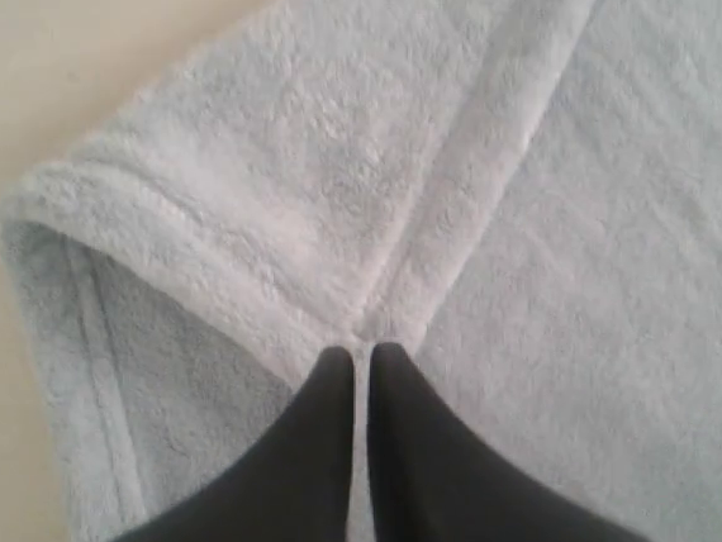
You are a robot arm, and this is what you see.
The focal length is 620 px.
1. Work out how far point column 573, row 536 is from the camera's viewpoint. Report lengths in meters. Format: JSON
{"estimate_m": 0.06}
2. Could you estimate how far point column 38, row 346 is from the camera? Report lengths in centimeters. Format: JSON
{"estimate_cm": 19}
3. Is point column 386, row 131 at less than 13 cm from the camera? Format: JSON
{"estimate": false}
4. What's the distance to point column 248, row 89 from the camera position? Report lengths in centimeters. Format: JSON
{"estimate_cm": 19}
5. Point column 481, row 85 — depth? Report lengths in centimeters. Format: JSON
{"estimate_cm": 20}
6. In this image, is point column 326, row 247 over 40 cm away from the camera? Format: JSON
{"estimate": false}
